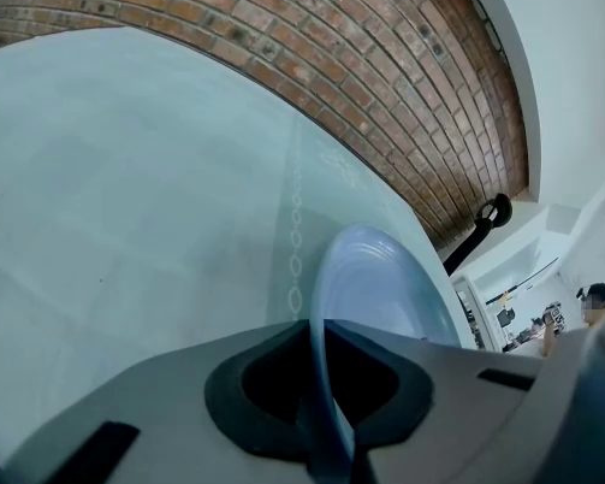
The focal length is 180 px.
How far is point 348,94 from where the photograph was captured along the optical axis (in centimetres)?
43.1

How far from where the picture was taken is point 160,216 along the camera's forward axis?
99 mm

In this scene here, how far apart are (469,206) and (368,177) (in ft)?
2.662

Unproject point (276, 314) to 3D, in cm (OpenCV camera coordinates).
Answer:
(-1.7, 4.8, 11.5)

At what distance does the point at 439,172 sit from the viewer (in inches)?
24.89

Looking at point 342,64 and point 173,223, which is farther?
point 342,64

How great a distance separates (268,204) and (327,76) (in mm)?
494

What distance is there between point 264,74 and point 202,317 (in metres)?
0.587

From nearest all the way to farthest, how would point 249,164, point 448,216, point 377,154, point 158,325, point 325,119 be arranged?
point 158,325 < point 249,164 < point 325,119 < point 377,154 < point 448,216

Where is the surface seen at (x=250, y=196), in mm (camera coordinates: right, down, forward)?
(-47, -40, 157)

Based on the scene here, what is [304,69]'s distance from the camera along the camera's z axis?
1.239 feet

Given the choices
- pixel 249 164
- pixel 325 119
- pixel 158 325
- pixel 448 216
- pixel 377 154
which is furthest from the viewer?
pixel 448 216

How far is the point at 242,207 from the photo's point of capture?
0.476 ft

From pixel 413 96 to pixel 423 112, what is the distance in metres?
0.073

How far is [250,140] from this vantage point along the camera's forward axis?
208mm

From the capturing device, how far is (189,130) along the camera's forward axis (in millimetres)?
149

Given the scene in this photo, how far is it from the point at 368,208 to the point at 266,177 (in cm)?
22.1

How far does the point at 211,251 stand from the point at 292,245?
0.069m

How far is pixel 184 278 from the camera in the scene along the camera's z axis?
0.092 m

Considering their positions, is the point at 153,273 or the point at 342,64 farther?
the point at 342,64

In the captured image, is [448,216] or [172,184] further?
[448,216]

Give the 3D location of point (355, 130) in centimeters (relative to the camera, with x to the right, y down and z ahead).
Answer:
(17.2, -36.5, 51.8)

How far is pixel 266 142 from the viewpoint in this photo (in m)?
0.227
